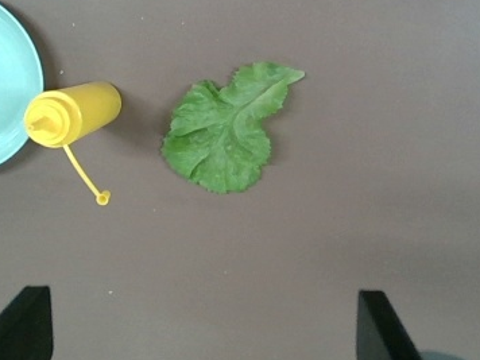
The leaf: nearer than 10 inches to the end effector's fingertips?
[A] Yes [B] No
[B]
